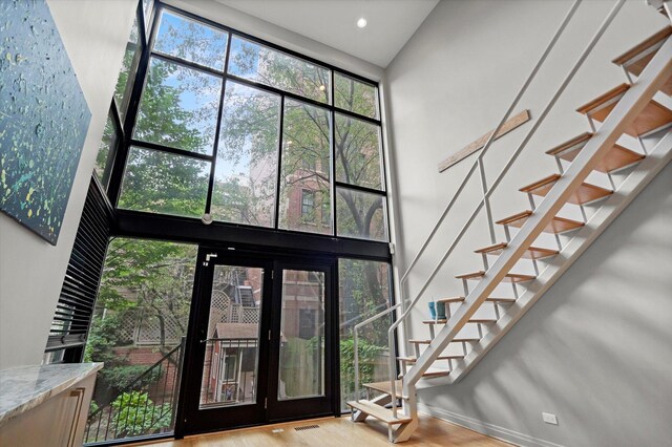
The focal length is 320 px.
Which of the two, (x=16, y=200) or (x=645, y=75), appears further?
(x=645, y=75)

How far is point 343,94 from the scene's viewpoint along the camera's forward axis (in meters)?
6.15

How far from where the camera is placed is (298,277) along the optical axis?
470 centimetres

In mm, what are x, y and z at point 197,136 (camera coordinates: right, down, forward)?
(-1993, -1250, 4605)

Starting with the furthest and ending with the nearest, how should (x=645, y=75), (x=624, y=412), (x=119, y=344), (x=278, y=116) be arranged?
(x=278, y=116)
(x=119, y=344)
(x=624, y=412)
(x=645, y=75)

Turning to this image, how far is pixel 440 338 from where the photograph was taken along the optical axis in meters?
3.29

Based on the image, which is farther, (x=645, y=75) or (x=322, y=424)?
(x=322, y=424)

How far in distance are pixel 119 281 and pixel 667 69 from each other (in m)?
5.20

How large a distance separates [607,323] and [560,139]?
180cm

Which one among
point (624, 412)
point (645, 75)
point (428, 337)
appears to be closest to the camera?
point (645, 75)

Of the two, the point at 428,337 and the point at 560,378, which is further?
the point at 428,337

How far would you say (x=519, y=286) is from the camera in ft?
10.6

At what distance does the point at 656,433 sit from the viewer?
235 cm

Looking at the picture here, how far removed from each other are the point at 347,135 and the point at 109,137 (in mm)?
3647

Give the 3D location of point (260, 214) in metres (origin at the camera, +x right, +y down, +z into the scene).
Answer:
(-1.11, -0.13, 4.70)

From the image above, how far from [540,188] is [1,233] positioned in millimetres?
3516

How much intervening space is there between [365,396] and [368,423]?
634 mm

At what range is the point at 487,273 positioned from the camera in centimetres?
293

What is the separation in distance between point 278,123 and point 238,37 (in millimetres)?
1707

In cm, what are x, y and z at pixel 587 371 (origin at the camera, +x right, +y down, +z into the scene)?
(221, 130, 280)

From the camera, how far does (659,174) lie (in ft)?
8.30

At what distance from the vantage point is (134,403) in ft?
11.5

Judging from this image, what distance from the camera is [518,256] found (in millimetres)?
2775
